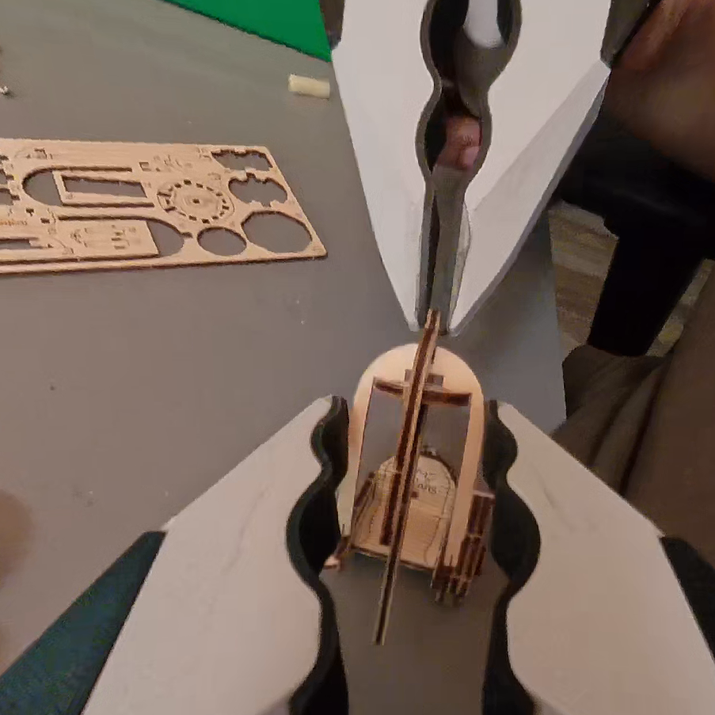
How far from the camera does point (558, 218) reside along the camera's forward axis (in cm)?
197.9

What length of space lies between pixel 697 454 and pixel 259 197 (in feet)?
0.811

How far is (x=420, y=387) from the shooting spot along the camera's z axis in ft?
0.441

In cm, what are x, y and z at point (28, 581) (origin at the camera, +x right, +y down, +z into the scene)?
(-9.5, 6.8, 18.9)

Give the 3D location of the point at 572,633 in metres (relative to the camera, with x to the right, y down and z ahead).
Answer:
(0.026, 0.034, 0.071)

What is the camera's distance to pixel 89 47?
41.2 centimetres

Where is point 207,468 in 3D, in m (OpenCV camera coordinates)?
(-0.052, 0.042, 0.230)

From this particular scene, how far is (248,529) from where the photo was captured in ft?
0.306

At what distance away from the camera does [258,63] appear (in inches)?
17.93

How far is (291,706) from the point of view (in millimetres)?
64

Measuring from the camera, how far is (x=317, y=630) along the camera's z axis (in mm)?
74

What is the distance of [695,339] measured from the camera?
0.806 ft

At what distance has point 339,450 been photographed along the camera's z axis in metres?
0.127
